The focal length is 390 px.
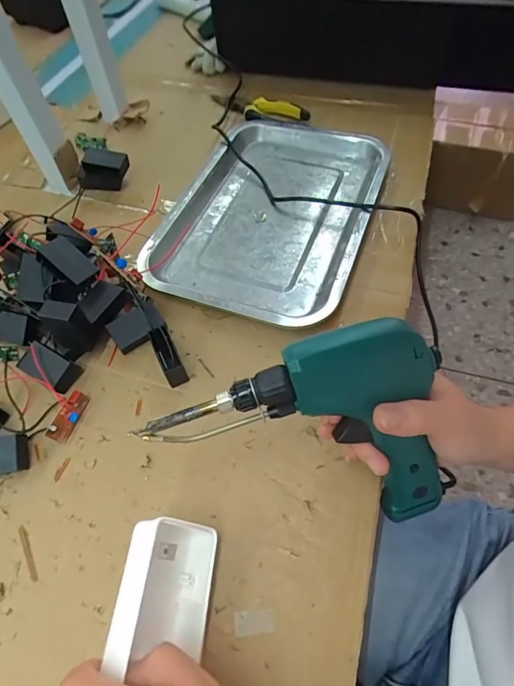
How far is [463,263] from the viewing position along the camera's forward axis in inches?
58.80

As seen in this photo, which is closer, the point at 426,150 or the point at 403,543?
the point at 403,543

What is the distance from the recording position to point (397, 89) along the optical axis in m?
0.598

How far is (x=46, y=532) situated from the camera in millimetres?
291

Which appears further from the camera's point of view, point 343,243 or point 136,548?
point 343,243

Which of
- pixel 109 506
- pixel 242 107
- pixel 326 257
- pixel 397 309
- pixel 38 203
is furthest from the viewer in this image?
pixel 242 107

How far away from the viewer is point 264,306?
1.266 ft

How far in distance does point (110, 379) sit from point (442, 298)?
4.298 ft

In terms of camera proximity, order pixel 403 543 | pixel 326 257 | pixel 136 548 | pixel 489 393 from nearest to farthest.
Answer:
1. pixel 136 548
2. pixel 403 543
3. pixel 326 257
4. pixel 489 393

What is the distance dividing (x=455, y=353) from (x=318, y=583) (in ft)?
3.877

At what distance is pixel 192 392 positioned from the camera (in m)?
0.345

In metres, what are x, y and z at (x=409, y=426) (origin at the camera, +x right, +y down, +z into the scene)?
(0.091, 0.050, 0.235)

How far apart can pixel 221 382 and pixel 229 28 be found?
2.160 feet

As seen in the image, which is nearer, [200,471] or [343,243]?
[200,471]

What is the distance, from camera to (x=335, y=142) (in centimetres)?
51.3

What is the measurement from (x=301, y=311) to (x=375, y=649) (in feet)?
0.966

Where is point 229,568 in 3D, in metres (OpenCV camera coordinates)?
(-0.019, 0.157, 0.272)

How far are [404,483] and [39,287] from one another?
351mm

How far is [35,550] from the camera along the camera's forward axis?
0.286 metres

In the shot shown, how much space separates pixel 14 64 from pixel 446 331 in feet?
4.206

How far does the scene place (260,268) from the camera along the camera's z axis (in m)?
0.412

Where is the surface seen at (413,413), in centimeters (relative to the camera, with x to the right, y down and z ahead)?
(9.4, 4.2, 23.6)

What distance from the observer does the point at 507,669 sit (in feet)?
0.688
